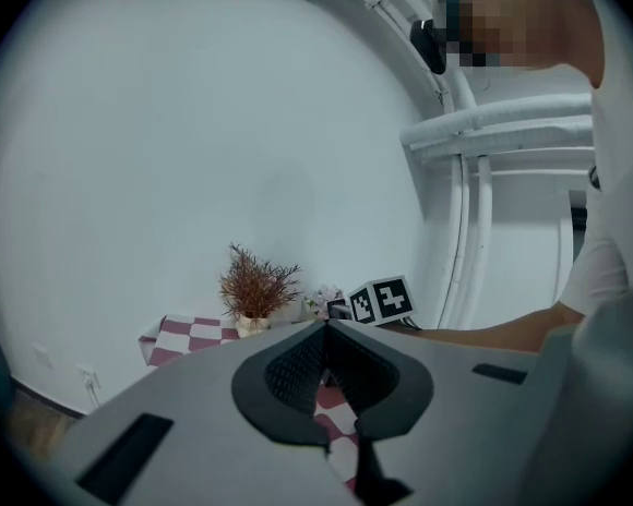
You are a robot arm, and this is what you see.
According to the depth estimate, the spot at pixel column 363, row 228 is 83.1 cm from the camera.
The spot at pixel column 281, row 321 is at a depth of 64.9 cm.
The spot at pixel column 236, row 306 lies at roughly 45.8 cm from the camera.
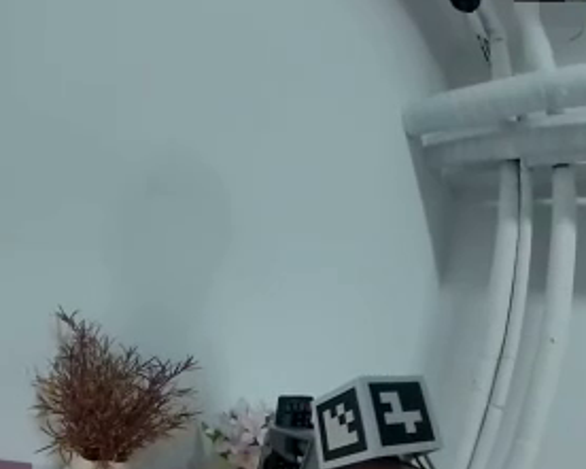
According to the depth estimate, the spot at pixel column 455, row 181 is 152.1 cm from the camera.
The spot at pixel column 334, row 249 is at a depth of 88.9 cm.
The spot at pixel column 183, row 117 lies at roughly 61.6 cm from the camera.
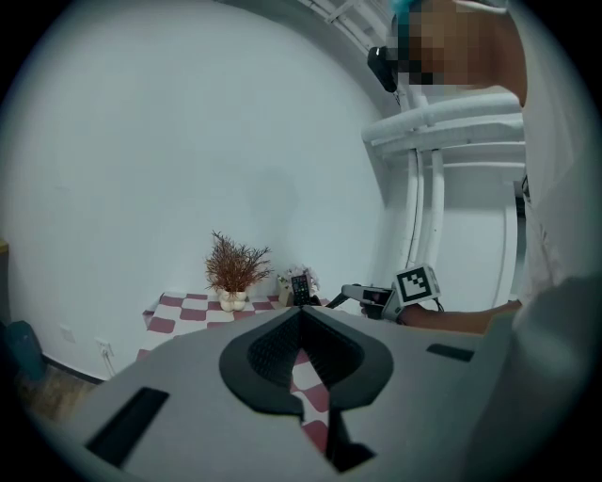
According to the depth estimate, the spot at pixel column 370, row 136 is 93.9 cm from the camera.
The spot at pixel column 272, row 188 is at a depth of 62.4 cm.
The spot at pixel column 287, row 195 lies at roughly 67.2 cm from the camera.
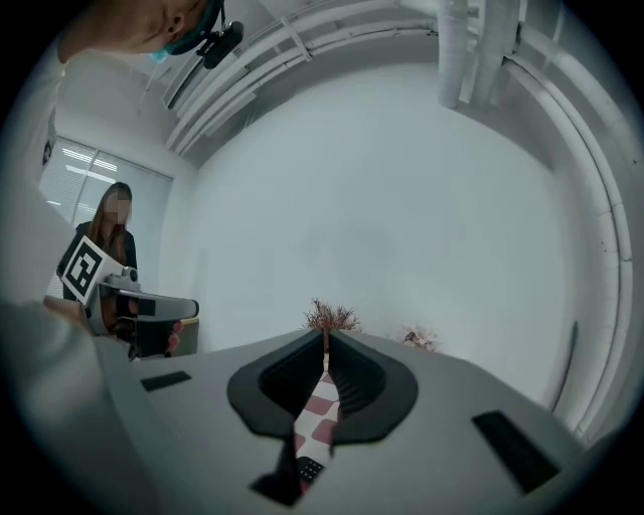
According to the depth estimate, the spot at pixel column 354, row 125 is 69.9 cm from the camera.
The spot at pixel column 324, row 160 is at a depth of 74.7 cm.
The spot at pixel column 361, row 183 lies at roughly 65.2 cm from the camera.
